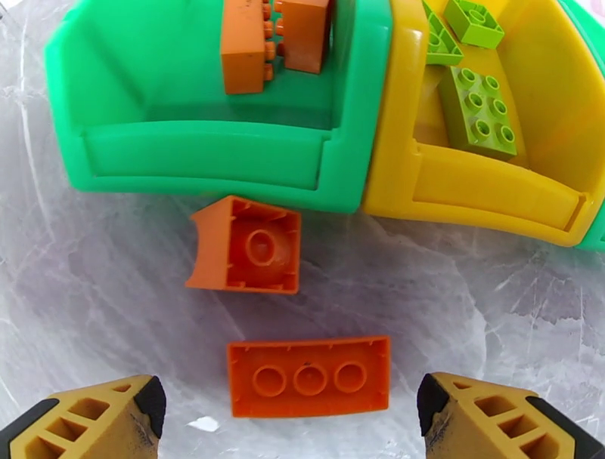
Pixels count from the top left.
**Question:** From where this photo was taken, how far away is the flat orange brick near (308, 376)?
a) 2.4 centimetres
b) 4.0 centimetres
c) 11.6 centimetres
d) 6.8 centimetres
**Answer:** c

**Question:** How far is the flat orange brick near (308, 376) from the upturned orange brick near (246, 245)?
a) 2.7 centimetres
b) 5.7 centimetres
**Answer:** b

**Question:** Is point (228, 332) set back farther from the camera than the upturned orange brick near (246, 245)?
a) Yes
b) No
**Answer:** a

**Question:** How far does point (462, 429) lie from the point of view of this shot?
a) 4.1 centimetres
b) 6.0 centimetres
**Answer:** b

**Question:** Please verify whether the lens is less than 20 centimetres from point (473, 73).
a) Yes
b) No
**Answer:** a

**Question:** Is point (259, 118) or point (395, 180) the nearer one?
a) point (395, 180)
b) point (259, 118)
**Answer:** a

